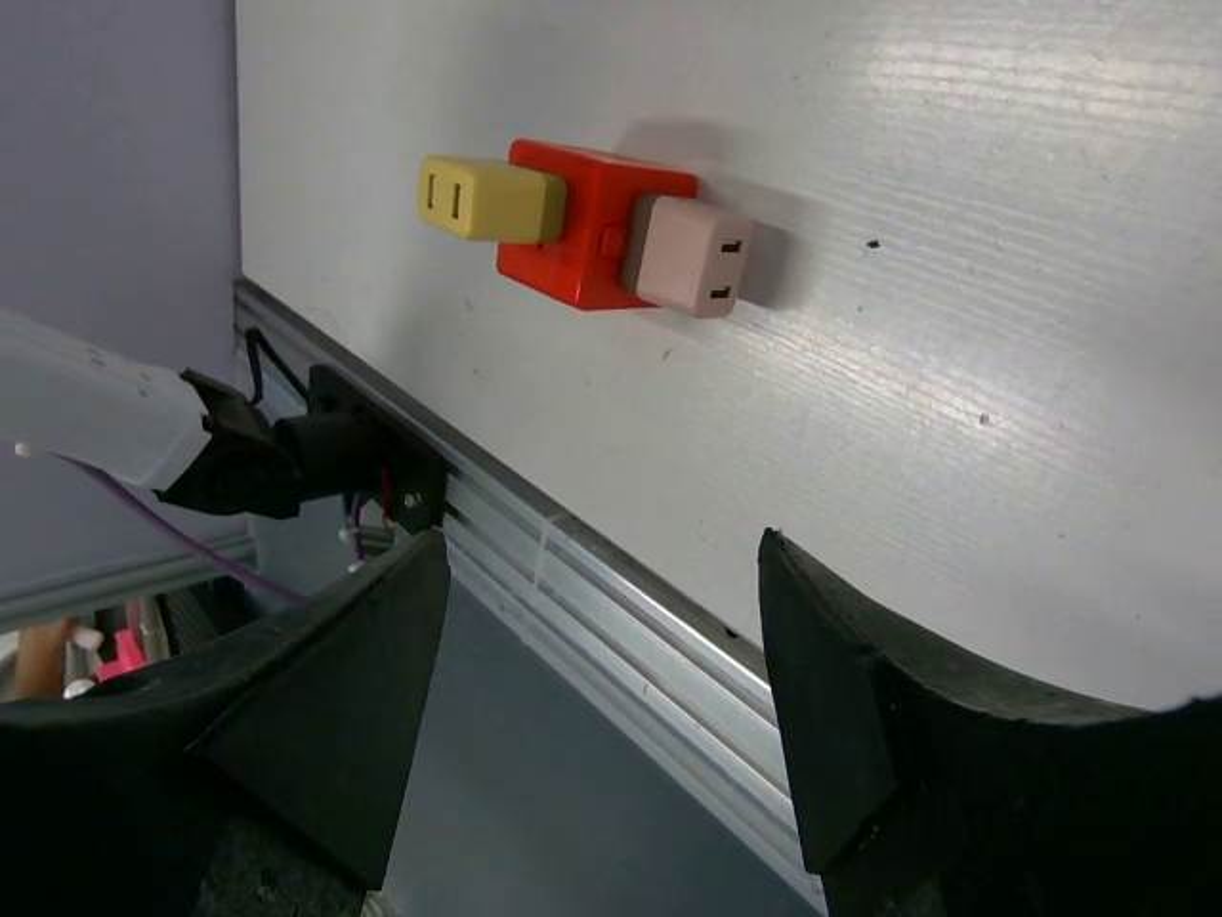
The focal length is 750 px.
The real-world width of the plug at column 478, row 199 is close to 29 millimetres.
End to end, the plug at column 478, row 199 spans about 56 millimetres.
